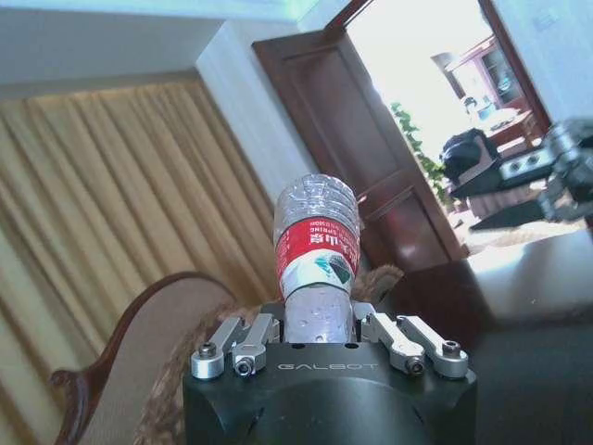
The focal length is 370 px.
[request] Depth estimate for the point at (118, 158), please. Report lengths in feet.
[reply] About 7.6 feet from the camera.
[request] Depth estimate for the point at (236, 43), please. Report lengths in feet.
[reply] It's about 7.2 feet away.
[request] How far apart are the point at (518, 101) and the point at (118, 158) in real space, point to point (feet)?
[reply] Estimated: 8.0 feet.
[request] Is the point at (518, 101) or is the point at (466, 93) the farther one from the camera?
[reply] The point at (466, 93), by depth.
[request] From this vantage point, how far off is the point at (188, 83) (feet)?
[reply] 9.5 feet or so.
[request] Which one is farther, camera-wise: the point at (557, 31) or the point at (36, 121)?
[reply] That's the point at (36, 121).
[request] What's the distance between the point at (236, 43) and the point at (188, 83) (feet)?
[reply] Just about 2.8 feet.
